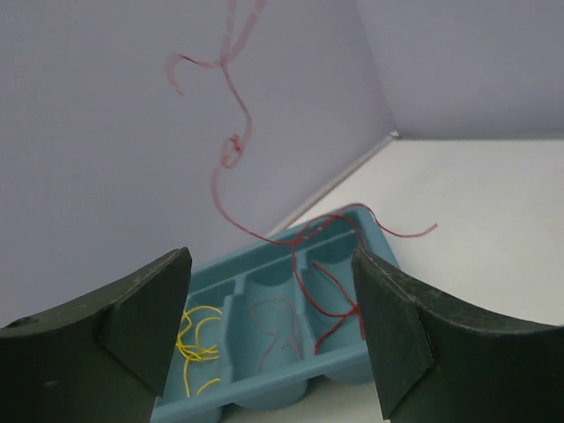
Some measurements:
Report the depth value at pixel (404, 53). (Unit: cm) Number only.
84.0

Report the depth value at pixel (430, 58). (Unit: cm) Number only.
79.8

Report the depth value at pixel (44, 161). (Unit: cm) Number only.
57.0

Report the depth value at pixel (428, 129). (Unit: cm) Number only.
92.4

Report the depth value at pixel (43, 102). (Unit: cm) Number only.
55.4

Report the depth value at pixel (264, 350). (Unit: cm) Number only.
51.6

